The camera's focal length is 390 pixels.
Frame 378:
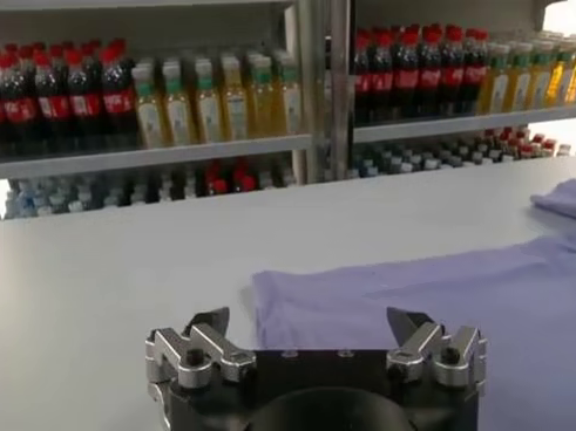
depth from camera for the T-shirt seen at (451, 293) Around 0.317 m.
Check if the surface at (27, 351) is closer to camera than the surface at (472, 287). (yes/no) Yes.
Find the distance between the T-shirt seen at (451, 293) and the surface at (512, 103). Around 1.079 m.
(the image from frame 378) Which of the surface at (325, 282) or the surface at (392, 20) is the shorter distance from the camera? The surface at (325, 282).
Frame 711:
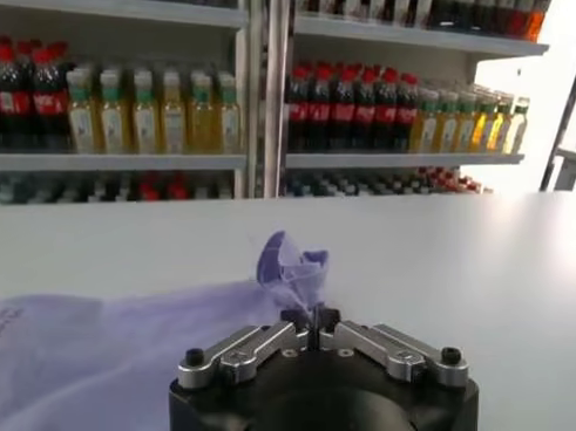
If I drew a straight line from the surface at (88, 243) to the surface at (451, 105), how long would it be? Around 1.140 m.
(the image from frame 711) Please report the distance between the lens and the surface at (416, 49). Around 1.477 m.
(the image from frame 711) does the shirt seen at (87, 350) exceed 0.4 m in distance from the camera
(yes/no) No.
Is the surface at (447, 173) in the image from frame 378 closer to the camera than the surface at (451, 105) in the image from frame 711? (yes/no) Yes.
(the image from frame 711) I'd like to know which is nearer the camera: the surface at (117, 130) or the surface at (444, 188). The surface at (117, 130).
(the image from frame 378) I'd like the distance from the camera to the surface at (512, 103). Around 1.162 m.
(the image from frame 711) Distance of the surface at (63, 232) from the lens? Around 0.424 m.
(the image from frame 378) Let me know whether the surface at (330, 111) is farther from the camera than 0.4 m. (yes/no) Yes.
